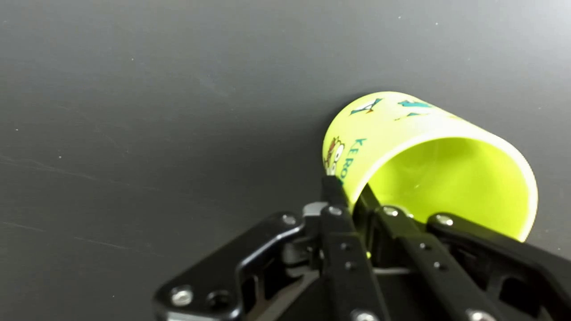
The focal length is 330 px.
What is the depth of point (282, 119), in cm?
23.4
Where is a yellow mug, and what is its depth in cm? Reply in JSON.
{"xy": [437, 165], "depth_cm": 21.2}
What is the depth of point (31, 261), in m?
0.274
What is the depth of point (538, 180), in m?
0.255
